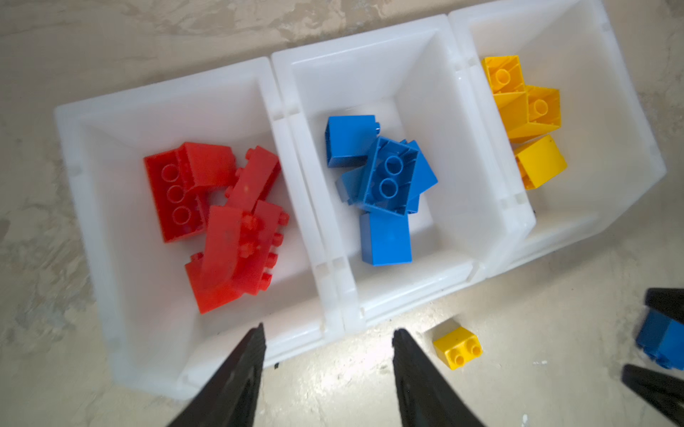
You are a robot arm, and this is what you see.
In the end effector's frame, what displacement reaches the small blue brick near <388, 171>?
Right 4.2 centimetres, up 3.3 centimetres, forward 9.9 centimetres
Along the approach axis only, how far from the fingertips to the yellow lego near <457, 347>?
6.6 centimetres
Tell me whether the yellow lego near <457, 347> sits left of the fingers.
Nope
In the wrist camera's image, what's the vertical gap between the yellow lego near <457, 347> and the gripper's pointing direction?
Down 9.9 centimetres
